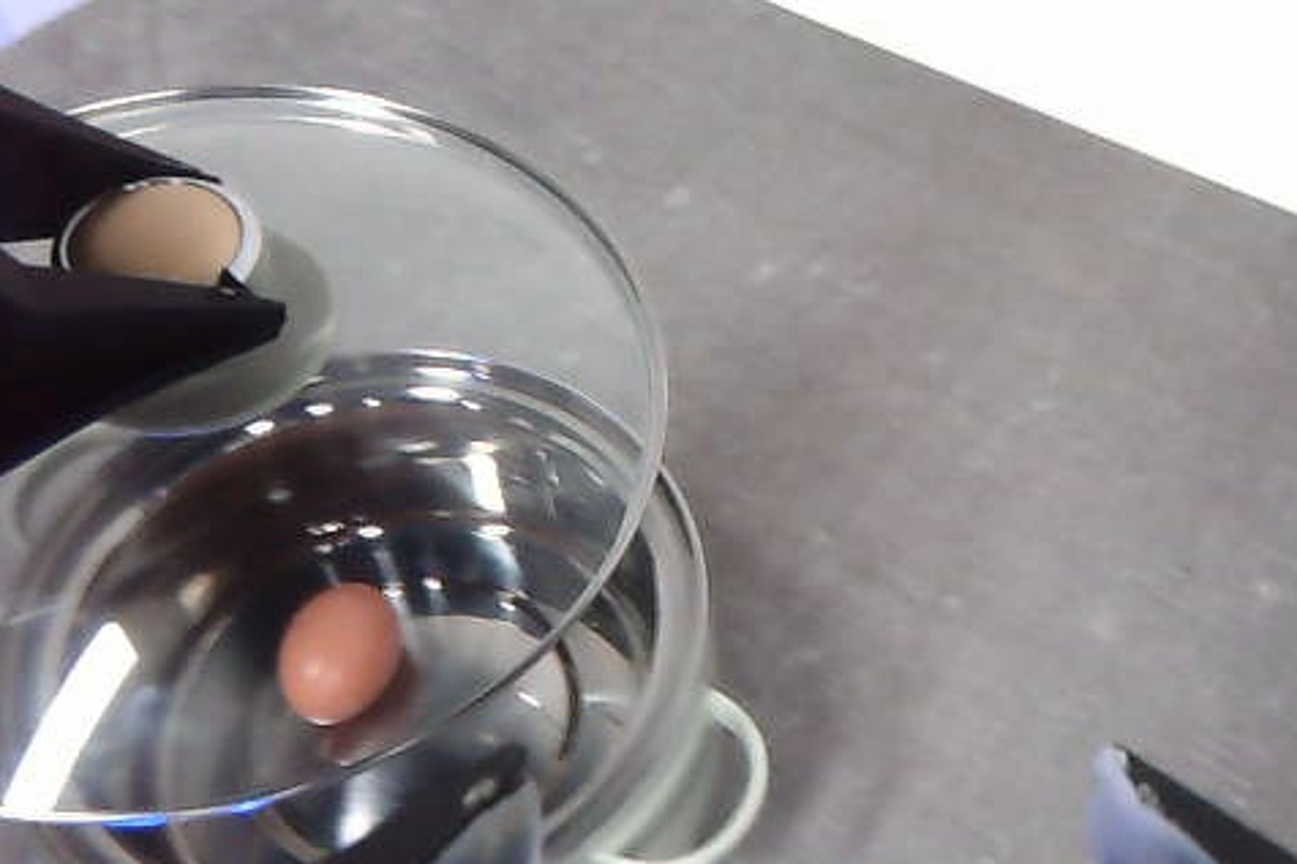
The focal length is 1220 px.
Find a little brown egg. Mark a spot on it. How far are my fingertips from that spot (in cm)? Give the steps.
Where the fingertips would meet: pixel (819, 775), depth ≈ 13.4 cm
Little brown egg: pixel (344, 655), depth ≈ 46.2 cm
Forward = object depth - fingertip depth = 46.2 - 13.4 = 32.8 cm
Right of the fingertips ≈ -17.8 cm
Down from the fingertips ≈ 1.8 cm
Distance = sqrt(forward^2 + right^2 + down^2) = sqrt(32.8^2 + (-17.8)^2 + 1.8^2) = 37.4 cm
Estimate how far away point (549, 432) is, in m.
0.475
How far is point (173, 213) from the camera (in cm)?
27.9
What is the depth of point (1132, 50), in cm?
74.5
